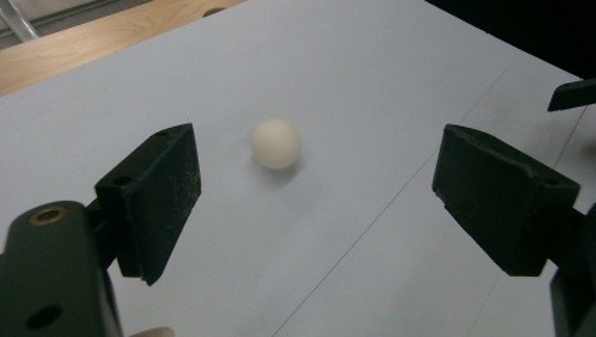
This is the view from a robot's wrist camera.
### Camera distance of the ball?
In camera coordinates, the ball has a depth of 226 mm.

### Tell me how wide the ball is.
Edge to edge, the ball spans 36 mm.

